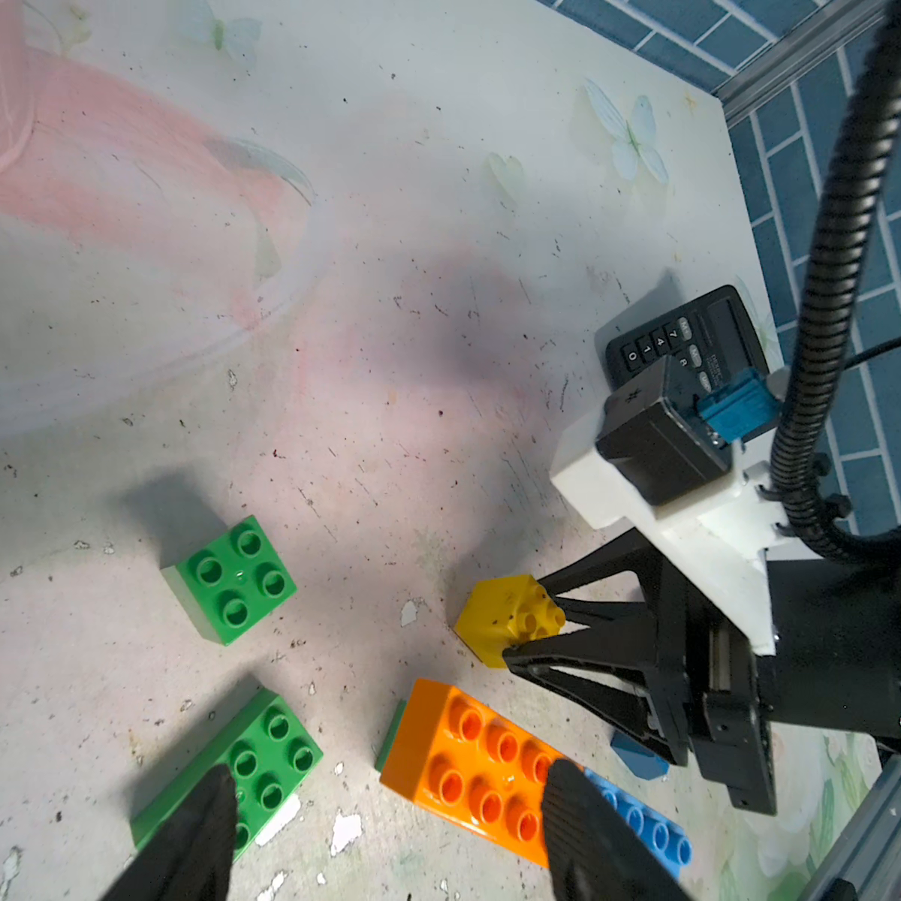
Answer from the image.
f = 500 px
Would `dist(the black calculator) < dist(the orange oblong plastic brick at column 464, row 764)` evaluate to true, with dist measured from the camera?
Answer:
no
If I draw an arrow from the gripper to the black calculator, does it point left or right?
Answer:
right
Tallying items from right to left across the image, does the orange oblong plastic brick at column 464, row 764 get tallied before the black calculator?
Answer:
no
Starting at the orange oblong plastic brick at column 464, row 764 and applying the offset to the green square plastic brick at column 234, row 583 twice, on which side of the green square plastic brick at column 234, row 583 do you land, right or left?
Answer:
left
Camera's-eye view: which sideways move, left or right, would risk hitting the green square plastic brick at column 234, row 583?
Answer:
left
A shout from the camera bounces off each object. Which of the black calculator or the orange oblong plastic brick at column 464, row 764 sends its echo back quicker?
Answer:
the orange oblong plastic brick
